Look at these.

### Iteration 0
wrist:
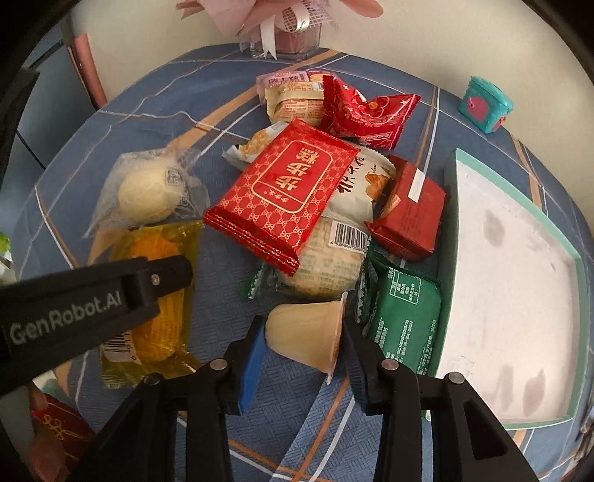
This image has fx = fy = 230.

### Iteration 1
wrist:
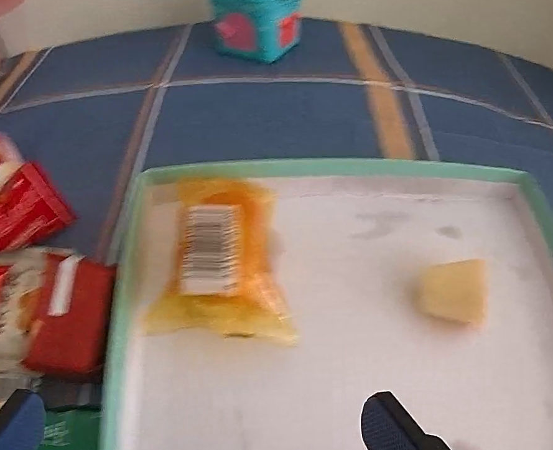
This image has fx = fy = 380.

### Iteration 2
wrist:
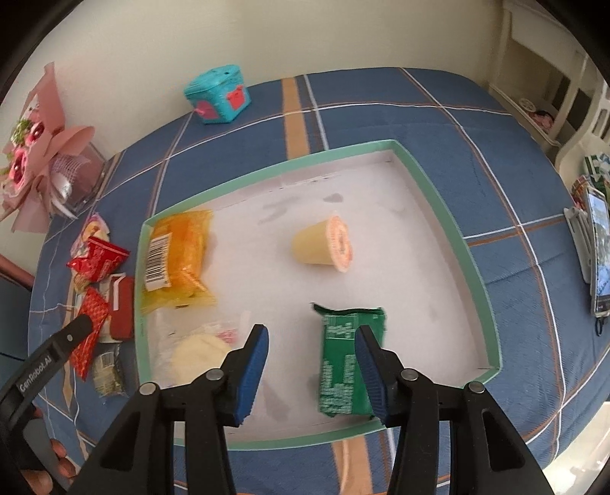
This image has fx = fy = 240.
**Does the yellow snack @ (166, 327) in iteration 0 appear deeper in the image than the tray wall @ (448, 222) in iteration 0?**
no

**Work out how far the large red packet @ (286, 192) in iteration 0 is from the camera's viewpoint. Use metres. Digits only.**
0.125

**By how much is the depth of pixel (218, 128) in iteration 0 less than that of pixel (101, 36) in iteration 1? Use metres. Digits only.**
0.236

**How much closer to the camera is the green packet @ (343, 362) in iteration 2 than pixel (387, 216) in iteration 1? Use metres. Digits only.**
0.115

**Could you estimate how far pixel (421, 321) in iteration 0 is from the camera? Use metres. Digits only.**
0.108

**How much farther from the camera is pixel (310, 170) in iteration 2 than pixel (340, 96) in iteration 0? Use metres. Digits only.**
0.078

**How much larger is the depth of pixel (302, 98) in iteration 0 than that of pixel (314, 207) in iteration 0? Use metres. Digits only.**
0.042

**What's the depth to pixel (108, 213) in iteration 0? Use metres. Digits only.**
0.125

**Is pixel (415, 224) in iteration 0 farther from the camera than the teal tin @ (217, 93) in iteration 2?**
no

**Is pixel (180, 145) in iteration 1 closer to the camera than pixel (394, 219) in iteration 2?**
no

